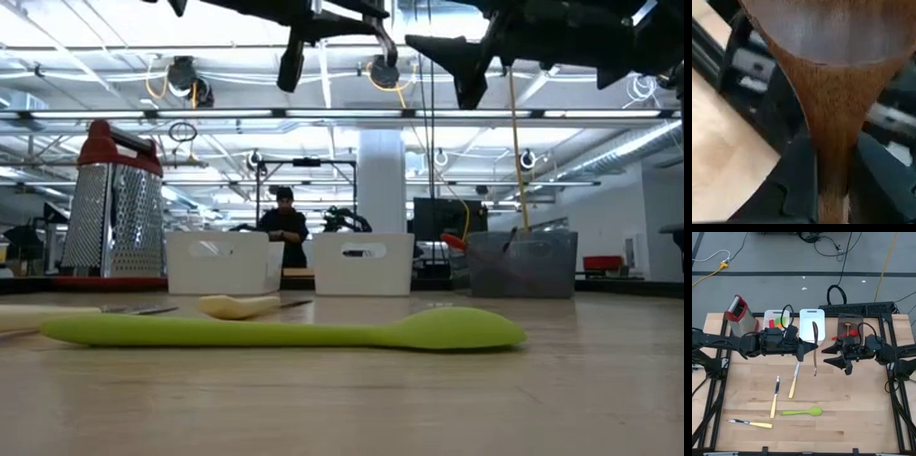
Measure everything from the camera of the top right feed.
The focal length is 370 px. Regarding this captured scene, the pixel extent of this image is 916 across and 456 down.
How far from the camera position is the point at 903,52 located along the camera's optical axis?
0.09 metres

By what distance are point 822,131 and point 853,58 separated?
0.78 inches

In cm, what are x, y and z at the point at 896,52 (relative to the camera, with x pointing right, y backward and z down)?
(2.2, -8.9, -1.5)

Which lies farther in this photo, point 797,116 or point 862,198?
point 797,116

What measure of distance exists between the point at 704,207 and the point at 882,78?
0.38m

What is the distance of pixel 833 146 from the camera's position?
9.3 centimetres

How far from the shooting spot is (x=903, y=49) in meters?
0.09

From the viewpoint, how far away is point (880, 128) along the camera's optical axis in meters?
0.23

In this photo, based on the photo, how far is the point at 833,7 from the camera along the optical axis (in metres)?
0.09

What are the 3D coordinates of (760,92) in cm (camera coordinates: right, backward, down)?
(-2.6, -21.6, -1.2)

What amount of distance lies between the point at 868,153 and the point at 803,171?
0.02 m

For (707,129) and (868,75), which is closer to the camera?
(868,75)

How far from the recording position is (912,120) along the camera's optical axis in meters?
0.22

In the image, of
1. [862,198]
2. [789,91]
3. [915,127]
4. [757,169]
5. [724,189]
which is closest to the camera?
[862,198]

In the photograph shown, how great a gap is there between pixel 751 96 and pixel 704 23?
0.46m

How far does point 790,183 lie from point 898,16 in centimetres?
4.8

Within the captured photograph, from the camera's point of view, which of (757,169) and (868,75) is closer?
(868,75)

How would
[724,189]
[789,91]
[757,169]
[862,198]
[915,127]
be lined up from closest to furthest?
[862,198], [789,91], [915,127], [724,189], [757,169]

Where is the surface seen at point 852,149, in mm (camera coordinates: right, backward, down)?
(12, -94, 9)

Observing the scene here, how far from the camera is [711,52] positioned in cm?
58.0

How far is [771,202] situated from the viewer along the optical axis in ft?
0.22

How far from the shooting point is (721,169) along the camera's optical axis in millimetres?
477

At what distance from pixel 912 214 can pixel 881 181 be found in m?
0.01
